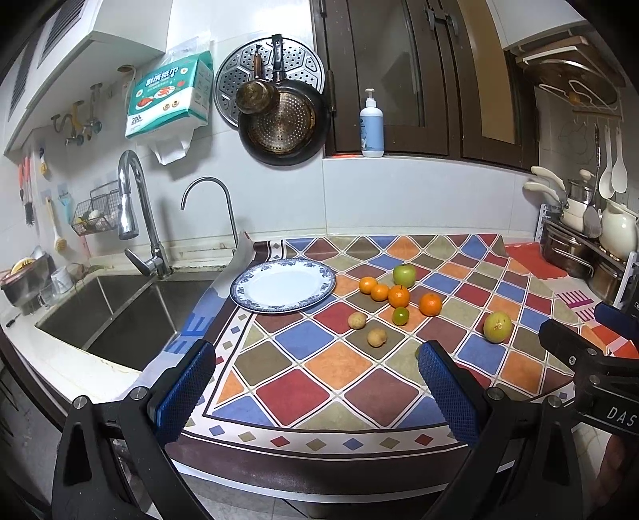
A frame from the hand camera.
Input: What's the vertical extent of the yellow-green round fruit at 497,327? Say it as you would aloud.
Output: four centimetres
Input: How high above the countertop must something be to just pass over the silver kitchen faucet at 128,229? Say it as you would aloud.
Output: thirty-four centimetres
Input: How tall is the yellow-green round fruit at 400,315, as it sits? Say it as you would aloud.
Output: two centimetres
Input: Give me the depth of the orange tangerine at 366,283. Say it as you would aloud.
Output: forty-five centimetres
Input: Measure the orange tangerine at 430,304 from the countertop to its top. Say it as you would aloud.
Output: three centimetres
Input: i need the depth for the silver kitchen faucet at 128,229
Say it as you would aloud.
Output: thirty-seven centimetres
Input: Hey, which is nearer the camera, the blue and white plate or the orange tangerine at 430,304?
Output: the orange tangerine
